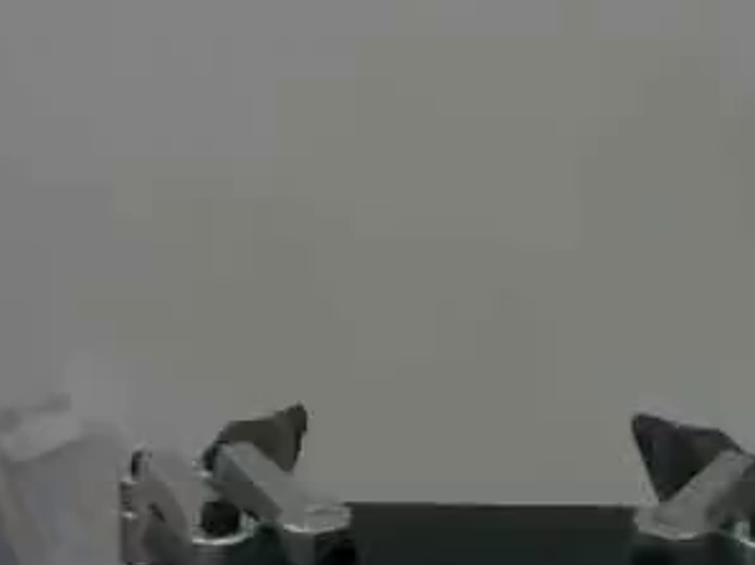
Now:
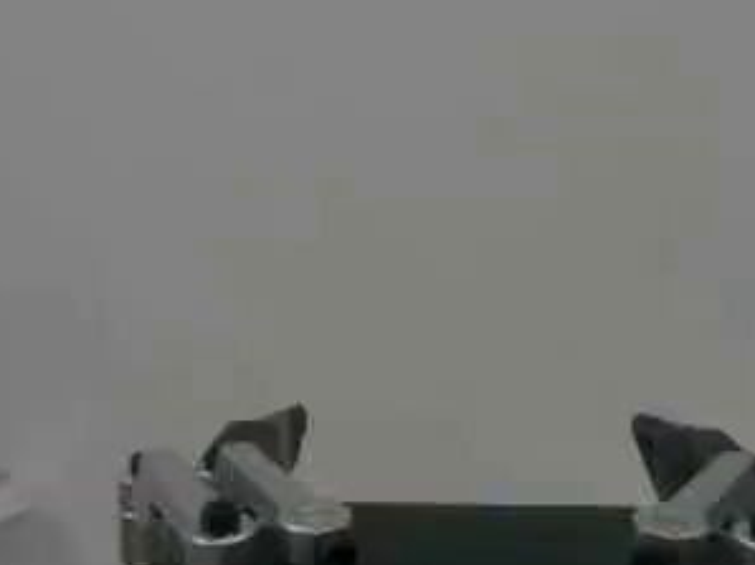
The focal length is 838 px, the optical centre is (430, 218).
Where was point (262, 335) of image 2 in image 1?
[307, 254]
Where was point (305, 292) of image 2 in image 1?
[349, 209]
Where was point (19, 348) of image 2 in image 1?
[66, 275]
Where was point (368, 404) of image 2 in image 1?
[416, 318]
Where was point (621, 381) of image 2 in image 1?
[671, 287]
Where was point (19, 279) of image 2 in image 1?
[62, 207]
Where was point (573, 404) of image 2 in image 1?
[623, 312]
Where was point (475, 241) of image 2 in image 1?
[519, 152]
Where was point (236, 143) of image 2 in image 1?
[273, 60]
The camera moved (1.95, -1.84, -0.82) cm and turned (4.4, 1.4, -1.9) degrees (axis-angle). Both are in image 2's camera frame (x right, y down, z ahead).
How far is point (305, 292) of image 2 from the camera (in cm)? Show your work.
In image 1: (349, 209)
Lens distortion: small
With the camera's turn undone = (349, 209) rotated by (-4.4, -1.4, 1.9) degrees = (327, 270)
Parallax in x = 327 - 305 = 22 px
Pixels from centre = 327 - 430 = -103 px
Depth = (focal length * move right - pixels from centre * move ahead) / parallax = (838 * 1.95 - (-103) * (-0.82)) / 22 = (1634.1 - 84.46) / 22 = 1549.64 / 22 = 70.4 cm
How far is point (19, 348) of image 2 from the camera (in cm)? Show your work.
In image 1: (66, 275)
Lens distortion: small
With the camera's turn undone = (66, 275) rotated by (-4.4, -1.4, 1.9) degrees = (36, 328)
Parallax in y = 328 - 348 = -20 px
Pixels from centre = 328 - 218 = 110 px
Depth = (focal length * move down - pixels from centre * move ahead) / parallax = (838 * (-1.84) - 110 * (-0.82)) / (-20) = (-1541.92 - (-90.2)) / (-20) = -1451.72 / (-20) = 72.6 cm
